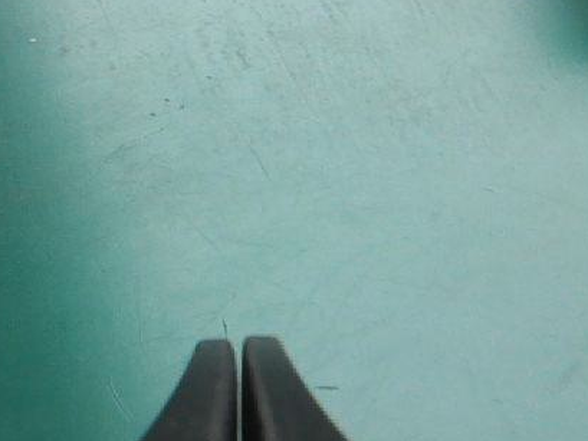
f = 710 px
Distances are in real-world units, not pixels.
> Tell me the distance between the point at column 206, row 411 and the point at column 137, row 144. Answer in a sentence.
A straight line from the point at column 206, row 411 to the point at column 137, row 144 would be 306 mm long.
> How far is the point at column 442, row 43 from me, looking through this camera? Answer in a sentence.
The distance from the camera to the point at column 442, row 43 is 436 mm.
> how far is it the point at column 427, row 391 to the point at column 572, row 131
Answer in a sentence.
The straight-line distance between the point at column 427, row 391 and the point at column 572, row 131 is 177 mm.
